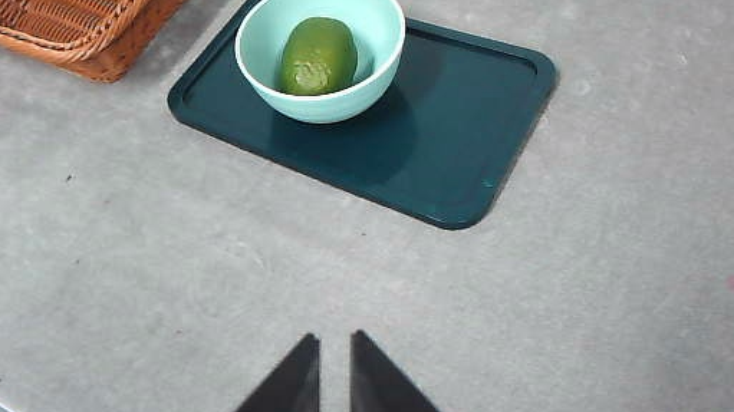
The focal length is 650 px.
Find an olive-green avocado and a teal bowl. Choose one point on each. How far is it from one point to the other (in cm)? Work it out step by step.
Olive-green avocado: pixel (318, 55), depth: about 45.0 cm
Teal bowl: pixel (385, 35), depth: about 46.0 cm
Difference in the image plane: about 5.1 cm
Depth difference = 46.0 - 45.0 = 1.0 cm
Distance = sqrt(difference in the image plane^2 + depth difference^2) = sqrt(5.1^2 + 1.0^2) = 5.2 cm
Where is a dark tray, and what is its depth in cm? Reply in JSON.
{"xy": [464, 131], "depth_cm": 45.4}
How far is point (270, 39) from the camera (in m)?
0.474
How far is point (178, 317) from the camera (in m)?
0.412
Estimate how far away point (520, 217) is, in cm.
41.5
